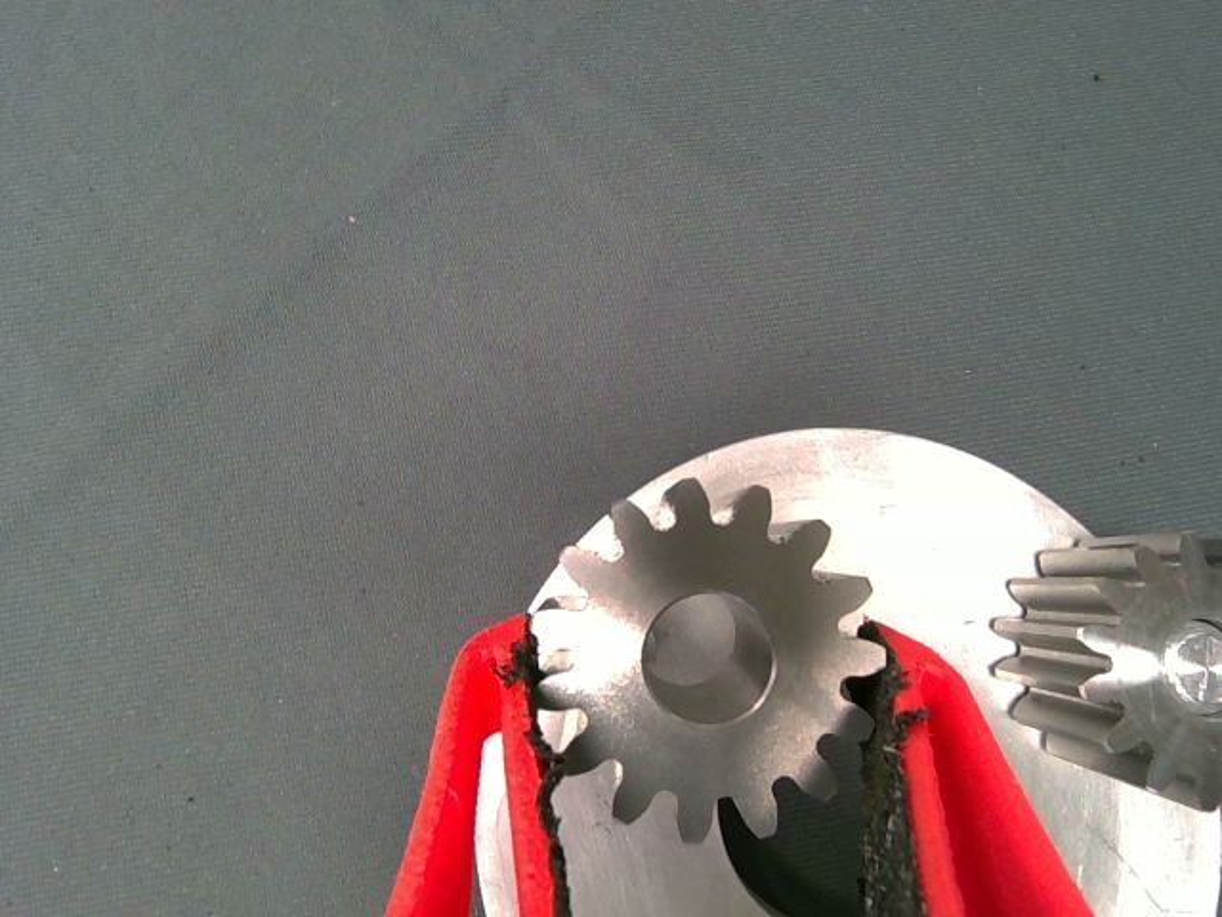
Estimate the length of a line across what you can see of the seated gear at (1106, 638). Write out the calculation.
Actual span ≈ 3.7 cm
Endpoints: (1106, 537), (1106, 774)
Apparent span = 774 − 537 = 237 px
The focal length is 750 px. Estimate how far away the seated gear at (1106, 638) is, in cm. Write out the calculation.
Distance from the camera = focal length × actual span / apparent span = 750 × 3.7 / 237 = 11.7 cm
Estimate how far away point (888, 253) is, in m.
0.16
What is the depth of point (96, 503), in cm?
14.1
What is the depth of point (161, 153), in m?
0.15
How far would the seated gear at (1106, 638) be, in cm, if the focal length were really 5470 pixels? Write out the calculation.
Distance from the camera = focal length × actual span / apparent span = 5470 × 3.7 / 237 = 85.4 cm
